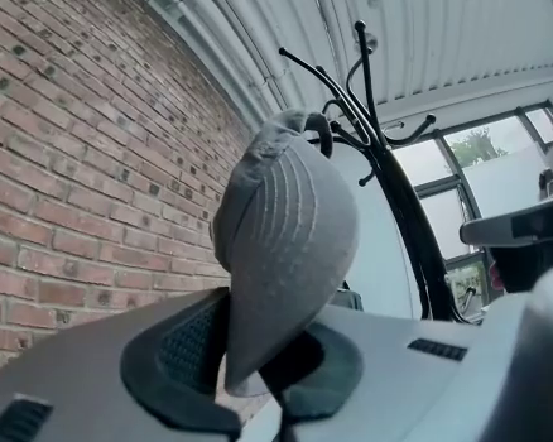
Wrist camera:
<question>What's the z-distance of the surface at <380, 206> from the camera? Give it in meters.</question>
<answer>About 1.858 m.</answer>
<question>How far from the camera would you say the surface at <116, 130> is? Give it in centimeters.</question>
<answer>The depth is 40.8 cm.</answer>
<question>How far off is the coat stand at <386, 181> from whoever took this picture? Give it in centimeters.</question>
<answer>It's 33.8 cm away.</answer>
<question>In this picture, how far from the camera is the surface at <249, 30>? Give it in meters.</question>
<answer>Depth: 0.850 m.</answer>
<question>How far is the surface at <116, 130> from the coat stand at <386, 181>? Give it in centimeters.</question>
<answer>The distance is about 71.7 cm.</answer>
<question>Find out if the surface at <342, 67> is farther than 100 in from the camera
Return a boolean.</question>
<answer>False</answer>
